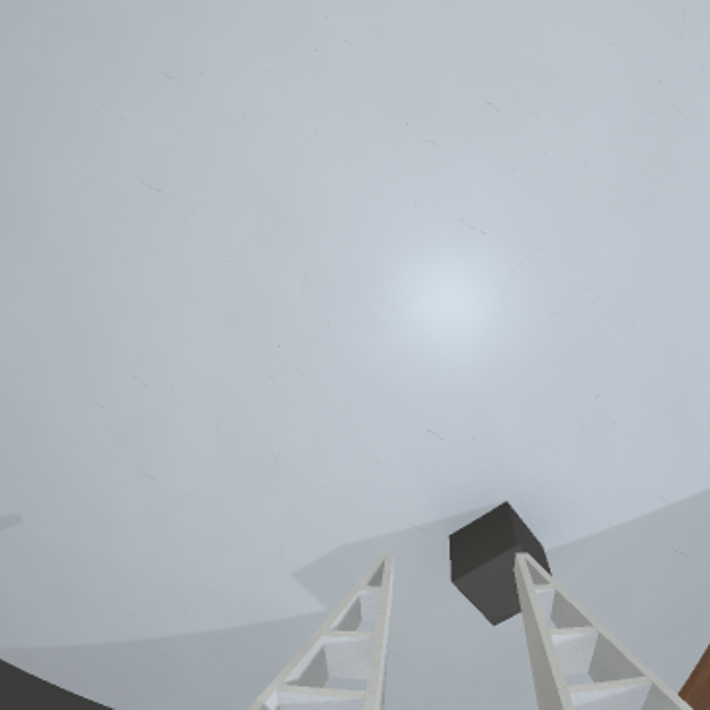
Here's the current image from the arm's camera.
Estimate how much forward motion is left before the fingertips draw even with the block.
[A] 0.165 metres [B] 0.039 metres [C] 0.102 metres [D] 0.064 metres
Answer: C
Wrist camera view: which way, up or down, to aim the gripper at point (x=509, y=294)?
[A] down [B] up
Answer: B
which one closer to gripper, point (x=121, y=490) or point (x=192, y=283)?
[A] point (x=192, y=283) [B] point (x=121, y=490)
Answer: A
